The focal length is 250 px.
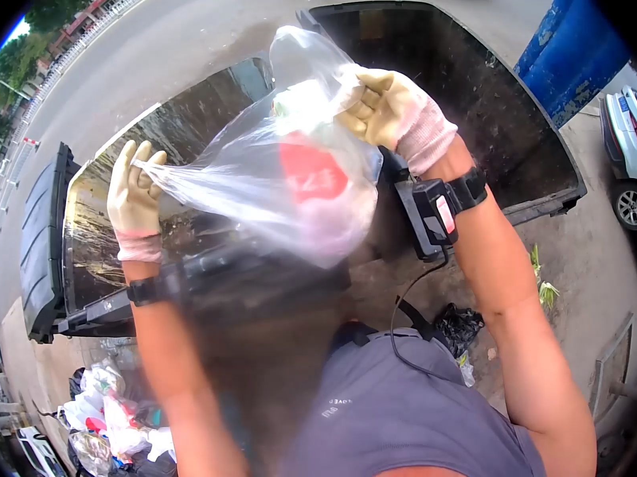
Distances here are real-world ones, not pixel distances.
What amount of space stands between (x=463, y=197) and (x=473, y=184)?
0.059ft

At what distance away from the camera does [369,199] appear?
407 mm

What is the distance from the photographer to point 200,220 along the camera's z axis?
5.039 ft

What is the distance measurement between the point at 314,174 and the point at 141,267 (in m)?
0.28

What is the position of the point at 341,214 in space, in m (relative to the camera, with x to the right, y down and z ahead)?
(0.035, -0.036, 0.368)

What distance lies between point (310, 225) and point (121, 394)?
1.25m

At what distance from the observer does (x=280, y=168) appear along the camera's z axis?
338 millimetres

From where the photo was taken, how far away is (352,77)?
0.796 ft

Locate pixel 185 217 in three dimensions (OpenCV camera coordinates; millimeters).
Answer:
(-919, -161, 1523)

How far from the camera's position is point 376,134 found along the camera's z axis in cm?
27.4

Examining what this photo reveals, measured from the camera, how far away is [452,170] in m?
0.22

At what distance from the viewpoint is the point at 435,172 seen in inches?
9.08

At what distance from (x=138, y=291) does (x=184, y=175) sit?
6.80 inches

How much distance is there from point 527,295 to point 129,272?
50.2 centimetres

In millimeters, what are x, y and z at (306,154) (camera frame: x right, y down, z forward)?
(-16, -116, 322)

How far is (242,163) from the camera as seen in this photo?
324mm

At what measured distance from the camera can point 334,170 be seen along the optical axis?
355 millimetres
